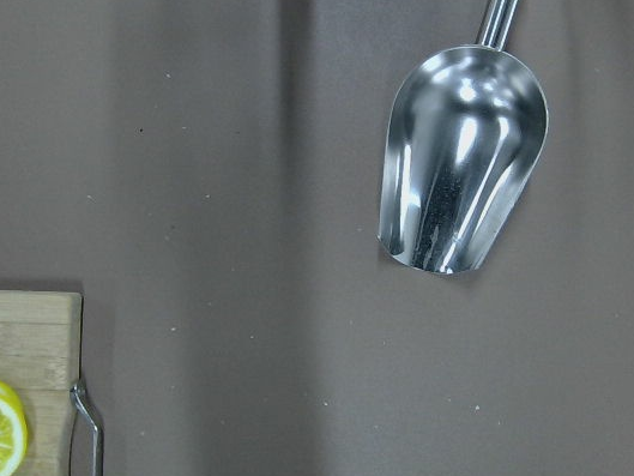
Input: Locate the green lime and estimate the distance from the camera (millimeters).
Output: I don't see the green lime anywhere in the frame.
Input: Any tape in view?
Output: Nope
Input: Pixel <71, 396> — depth?
Output: 386 millimetres
Input: How far away from the viewer does pixel <326, 398> sit?
Output: 386 millimetres
